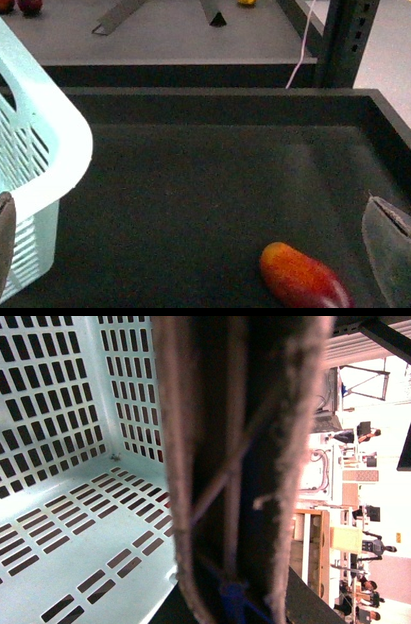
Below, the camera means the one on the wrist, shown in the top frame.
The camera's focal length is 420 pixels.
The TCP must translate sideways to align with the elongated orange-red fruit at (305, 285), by 6.3 inches right.
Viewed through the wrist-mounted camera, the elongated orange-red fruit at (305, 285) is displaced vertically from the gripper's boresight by 13.1 inches down.
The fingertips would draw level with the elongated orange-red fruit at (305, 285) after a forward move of 9.4 inches.
